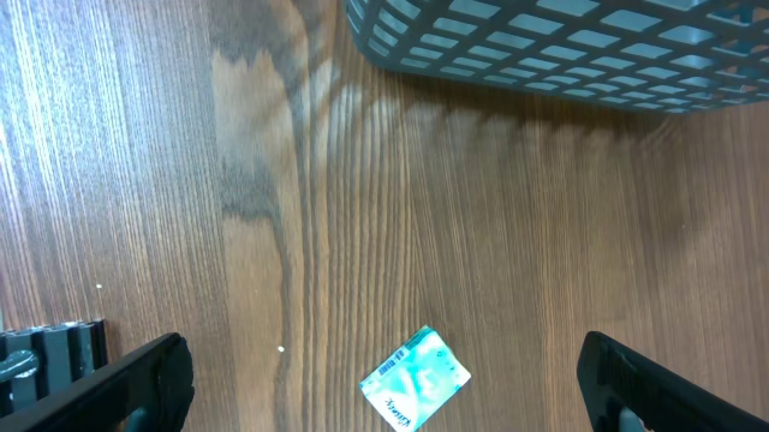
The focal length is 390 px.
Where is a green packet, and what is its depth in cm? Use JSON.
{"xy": [421, 377], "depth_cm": 30.7}
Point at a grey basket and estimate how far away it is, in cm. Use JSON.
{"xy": [668, 55], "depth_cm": 21.9}
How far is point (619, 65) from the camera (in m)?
0.241
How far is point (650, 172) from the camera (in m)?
0.403
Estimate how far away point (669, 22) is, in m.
0.181
